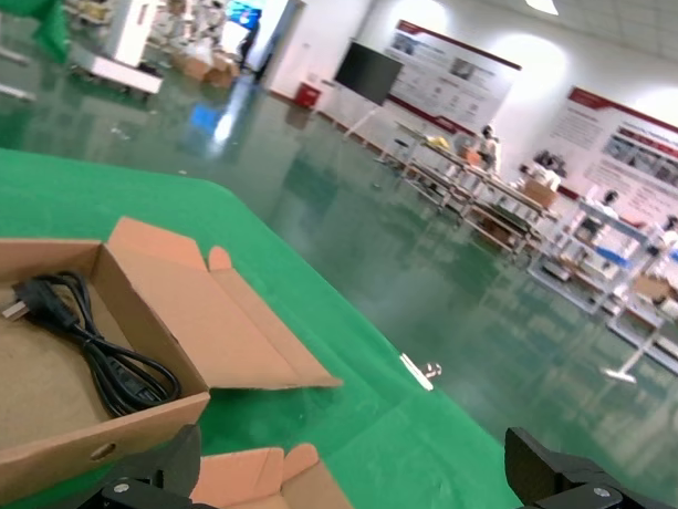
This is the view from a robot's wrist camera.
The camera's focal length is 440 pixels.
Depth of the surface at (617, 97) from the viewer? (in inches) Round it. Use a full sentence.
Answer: In camera coordinates, the surface at (617, 97) has a depth of 211 inches.
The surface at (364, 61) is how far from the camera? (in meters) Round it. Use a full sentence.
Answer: The surface at (364, 61) sits 7.14 meters from the camera.
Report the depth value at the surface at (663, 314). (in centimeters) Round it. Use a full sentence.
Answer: The estimated depth of the surface at (663, 314) from the camera is 261 centimeters.
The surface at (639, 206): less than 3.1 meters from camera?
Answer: no
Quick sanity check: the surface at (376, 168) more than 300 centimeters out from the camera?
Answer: yes
